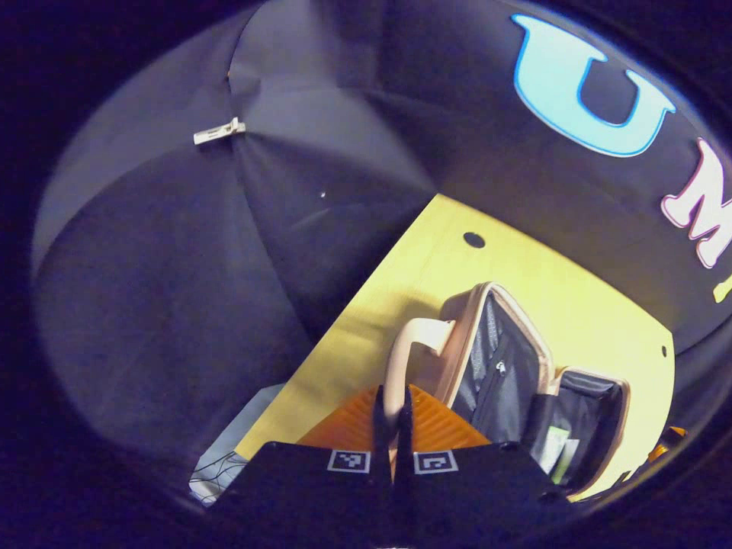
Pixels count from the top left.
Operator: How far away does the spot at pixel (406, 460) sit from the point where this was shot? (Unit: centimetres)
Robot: 6.0 centimetres
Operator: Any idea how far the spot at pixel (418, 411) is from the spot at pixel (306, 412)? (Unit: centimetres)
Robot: 20.3 centimetres
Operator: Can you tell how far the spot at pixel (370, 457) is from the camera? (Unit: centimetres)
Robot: 6.2 centimetres
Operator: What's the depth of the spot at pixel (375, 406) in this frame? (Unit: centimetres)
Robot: 10.6 centimetres
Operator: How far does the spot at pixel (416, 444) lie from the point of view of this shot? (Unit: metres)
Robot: 0.071 metres
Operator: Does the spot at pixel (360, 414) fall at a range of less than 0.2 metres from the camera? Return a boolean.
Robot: true
